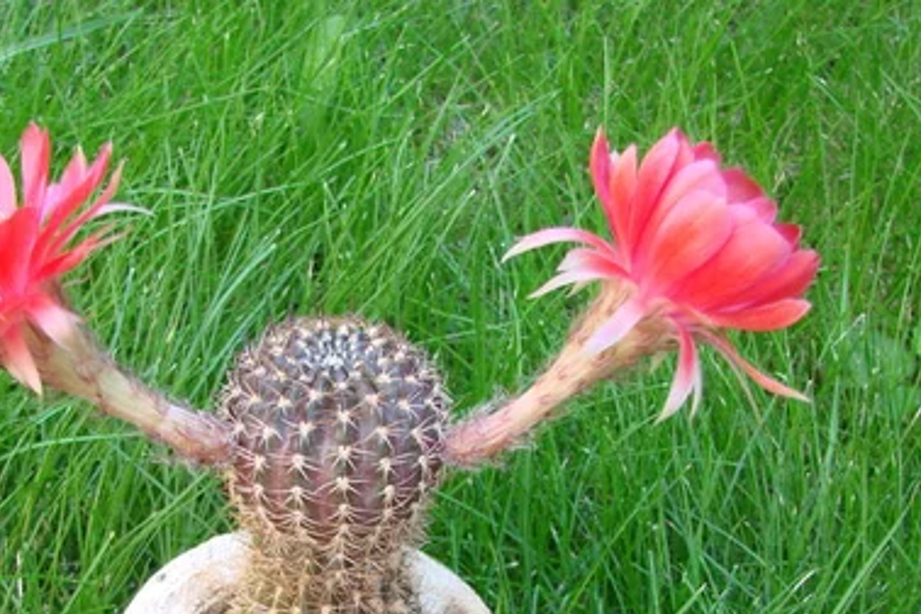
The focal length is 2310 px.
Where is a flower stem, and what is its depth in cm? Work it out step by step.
Location: (546, 388)
Opposite edges: (451, 464), (627, 296)
Apparent span = √((627 − 451)² + (464 − 296)²) = 243 px
Physical span ≈ 5.5 cm
Distance = focal length × physical span ÷ apparent span = 2310 × 5.5 ÷ 243 = 52.3 cm
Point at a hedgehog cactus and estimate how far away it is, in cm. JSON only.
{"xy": [327, 412], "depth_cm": 52.0}
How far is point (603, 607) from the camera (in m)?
0.69
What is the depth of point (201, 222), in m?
0.76
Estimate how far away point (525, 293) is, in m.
0.76
